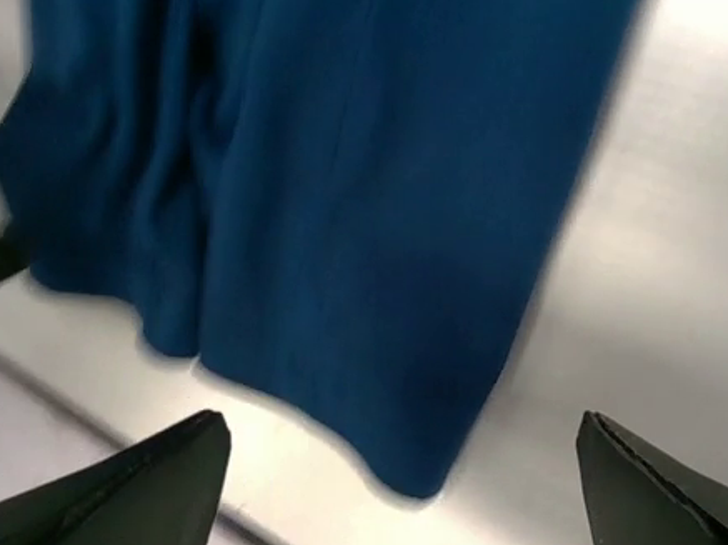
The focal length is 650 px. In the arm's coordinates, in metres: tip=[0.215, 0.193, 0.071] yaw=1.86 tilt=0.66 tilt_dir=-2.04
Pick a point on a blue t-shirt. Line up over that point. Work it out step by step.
Blue t-shirt: at (305, 150)
Where the gripper would land: (502, 337)
Gap right in the picture: about -0.061 m
Gap up in the picture: about 0.050 m
Picture right, in the arm's axes = (cos(yaw), sin(yaw)) = (cos(1.86), sin(1.86)) = (-0.285, 0.958)
Picture up, in the arm's axes = (-sin(yaw), cos(yaw)) = (-0.958, -0.285)
Move = gap right * picture right + gap up * picture up = -0.061 * (-0.285, 0.958) + 0.050 * (-0.958, -0.285) = (-0.031, -0.073) m
Target = tip + move = (0.215, 0.193) + (-0.031, -0.073) = (0.184, 0.120) m
Length of the move = sqrt((-0.031)^2 + (-0.073)^2) = 0.079 m
Lined up before moving (within 0.02 m)? 0.079 >= 0.02, so no
